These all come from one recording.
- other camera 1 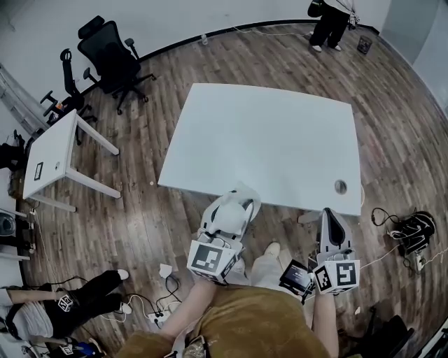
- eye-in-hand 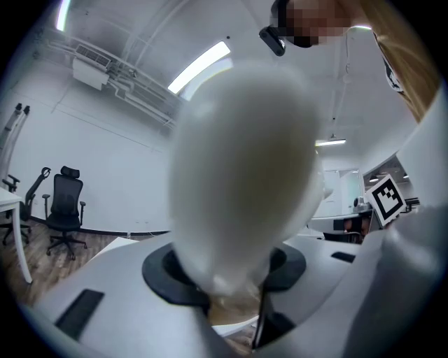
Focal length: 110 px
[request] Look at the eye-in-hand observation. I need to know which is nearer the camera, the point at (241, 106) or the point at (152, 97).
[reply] The point at (241, 106).
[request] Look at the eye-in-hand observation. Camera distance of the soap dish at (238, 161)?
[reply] Roughly 0.06 meters.
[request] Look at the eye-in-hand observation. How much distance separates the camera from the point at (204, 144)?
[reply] Roughly 0.06 meters.
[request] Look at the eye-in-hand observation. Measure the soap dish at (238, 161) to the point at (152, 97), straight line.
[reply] Roughly 3.40 meters.
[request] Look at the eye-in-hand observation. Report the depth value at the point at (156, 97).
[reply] Roughly 2.08 meters.
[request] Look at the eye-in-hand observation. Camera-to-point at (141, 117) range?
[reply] Roughly 2.04 meters.
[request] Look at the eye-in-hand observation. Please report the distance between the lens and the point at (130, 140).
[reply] Roughly 1.88 meters.
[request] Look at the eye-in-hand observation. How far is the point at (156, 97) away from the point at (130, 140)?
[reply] Roughly 1.32 meters.
